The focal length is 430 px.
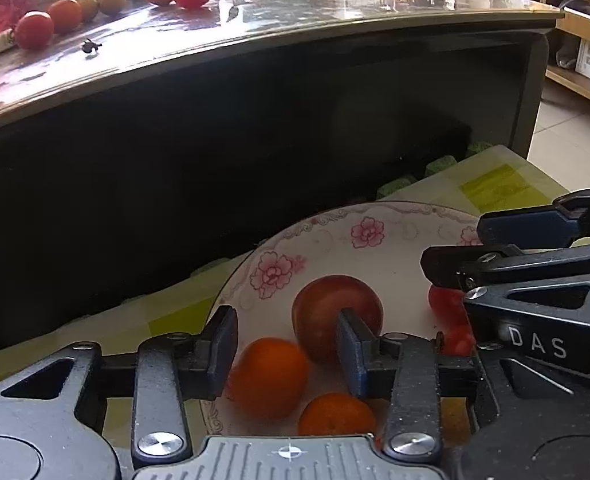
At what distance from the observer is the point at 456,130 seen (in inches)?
11.97

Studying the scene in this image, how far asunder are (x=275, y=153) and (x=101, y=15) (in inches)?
9.10

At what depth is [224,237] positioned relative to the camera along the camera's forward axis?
25.3 cm

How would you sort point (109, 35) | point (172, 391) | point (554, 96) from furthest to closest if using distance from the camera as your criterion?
1. point (554, 96)
2. point (109, 35)
3. point (172, 391)

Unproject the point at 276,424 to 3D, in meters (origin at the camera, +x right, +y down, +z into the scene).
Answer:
(-0.008, 0.080, 0.175)

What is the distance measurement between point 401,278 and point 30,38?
28.6cm

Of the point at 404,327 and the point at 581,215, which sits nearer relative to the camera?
the point at 581,215

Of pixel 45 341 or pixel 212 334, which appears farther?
pixel 45 341

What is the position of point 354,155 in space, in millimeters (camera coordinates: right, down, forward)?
(38, -53, 266)

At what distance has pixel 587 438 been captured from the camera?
0.054m

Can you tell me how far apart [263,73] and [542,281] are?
15.3cm

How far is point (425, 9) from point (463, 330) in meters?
0.184

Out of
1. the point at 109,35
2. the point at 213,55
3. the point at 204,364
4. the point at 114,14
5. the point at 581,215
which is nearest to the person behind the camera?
the point at 204,364

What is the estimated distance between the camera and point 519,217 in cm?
17.0

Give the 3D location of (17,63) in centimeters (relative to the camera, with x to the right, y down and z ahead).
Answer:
(-17.2, -10.6, 20.8)

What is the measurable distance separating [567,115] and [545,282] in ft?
4.115

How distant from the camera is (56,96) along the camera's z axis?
0.147 meters

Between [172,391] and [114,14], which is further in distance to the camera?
[114,14]

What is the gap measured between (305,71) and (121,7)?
0.722 feet

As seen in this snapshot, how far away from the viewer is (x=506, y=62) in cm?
28.7

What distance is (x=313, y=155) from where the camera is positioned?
0.817 feet

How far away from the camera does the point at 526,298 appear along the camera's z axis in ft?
0.344

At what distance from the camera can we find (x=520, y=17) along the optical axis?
24.9cm
